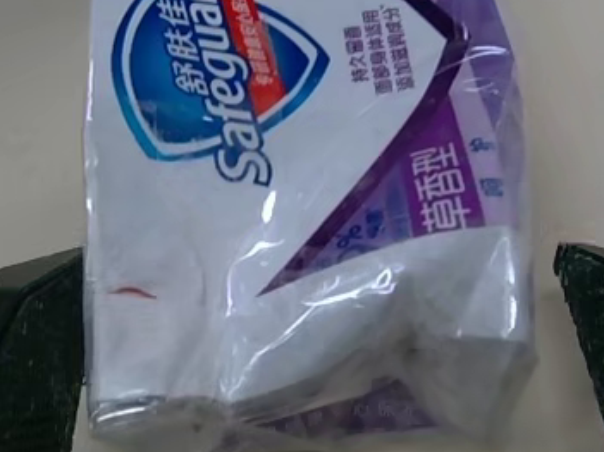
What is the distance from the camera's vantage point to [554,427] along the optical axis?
3.86 inches

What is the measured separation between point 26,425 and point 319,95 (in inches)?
2.14

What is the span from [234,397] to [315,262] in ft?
0.058

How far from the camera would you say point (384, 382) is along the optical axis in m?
0.085

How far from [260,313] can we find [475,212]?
28mm

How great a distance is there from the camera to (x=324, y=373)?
0.246 ft

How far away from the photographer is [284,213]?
0.269 feet

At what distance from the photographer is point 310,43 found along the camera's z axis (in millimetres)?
95

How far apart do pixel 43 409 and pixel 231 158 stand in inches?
1.48

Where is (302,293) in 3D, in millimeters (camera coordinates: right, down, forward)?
(0, 8, 76)

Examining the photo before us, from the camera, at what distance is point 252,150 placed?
87 millimetres

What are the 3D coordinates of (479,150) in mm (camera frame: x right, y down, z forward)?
(22, -9, 84)

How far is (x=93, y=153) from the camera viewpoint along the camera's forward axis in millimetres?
86

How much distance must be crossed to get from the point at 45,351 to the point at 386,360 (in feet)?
0.130

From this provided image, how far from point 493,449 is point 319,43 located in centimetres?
6.3

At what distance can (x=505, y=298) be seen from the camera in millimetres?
76

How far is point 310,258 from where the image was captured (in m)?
0.078

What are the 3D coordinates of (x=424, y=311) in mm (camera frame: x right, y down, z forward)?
(14, 10, 77)
